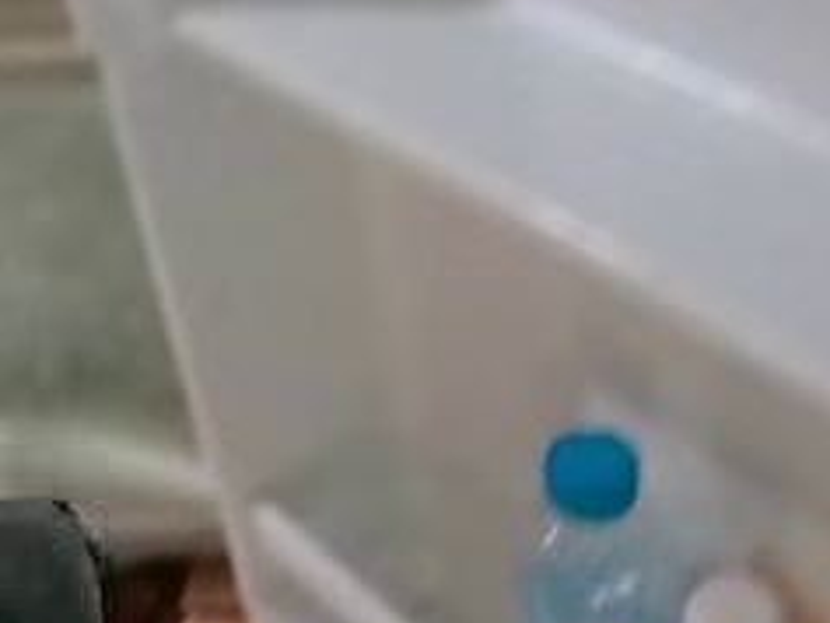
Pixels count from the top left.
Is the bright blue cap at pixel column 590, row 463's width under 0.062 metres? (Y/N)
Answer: Y
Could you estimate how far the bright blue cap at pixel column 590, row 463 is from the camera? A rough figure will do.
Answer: 0.44 metres
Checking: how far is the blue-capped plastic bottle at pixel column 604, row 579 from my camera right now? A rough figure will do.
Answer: 0.47 metres
